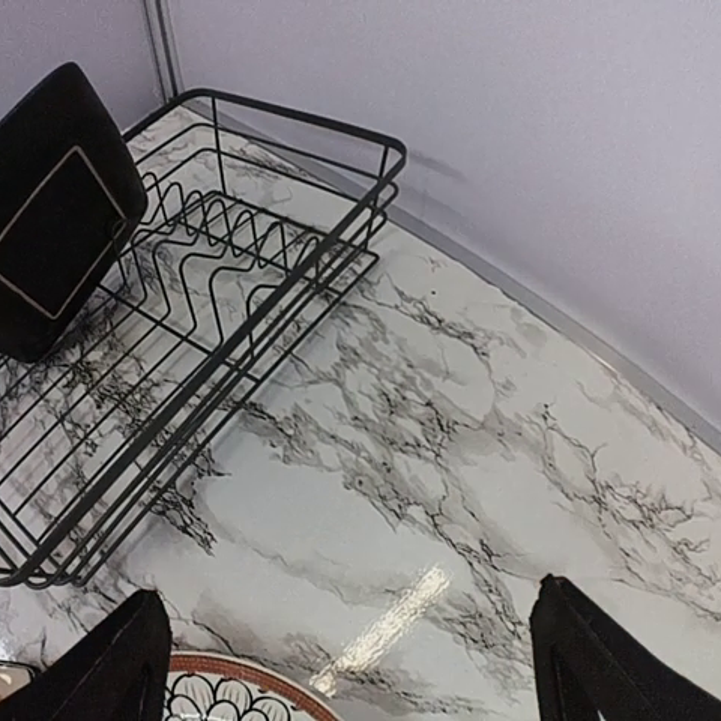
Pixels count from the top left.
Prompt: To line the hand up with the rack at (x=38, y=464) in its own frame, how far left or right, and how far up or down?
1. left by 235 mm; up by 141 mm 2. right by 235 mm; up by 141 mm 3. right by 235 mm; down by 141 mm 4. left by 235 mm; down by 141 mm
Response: 4.

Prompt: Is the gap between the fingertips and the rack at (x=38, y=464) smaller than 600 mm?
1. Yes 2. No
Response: 1.

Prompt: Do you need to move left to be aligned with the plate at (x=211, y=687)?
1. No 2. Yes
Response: 2.

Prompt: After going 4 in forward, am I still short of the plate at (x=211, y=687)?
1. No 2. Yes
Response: 1.

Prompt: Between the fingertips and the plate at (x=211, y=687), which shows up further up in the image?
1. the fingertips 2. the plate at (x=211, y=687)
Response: 1.

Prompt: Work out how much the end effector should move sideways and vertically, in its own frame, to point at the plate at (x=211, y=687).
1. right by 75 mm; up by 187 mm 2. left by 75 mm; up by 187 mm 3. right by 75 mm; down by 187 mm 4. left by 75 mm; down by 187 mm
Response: 4.

